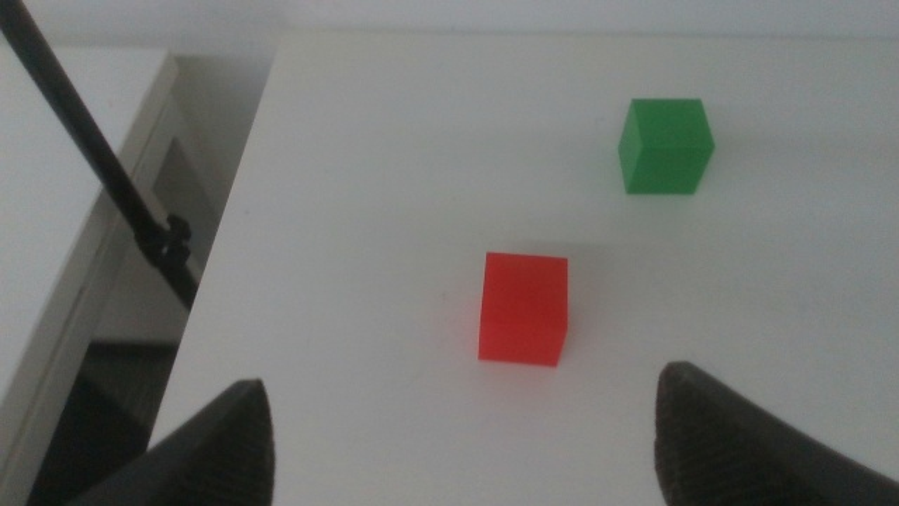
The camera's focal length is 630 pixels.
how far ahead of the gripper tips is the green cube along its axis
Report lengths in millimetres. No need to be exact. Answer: 318 millimetres
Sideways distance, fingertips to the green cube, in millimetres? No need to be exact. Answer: 141 millimetres to the right
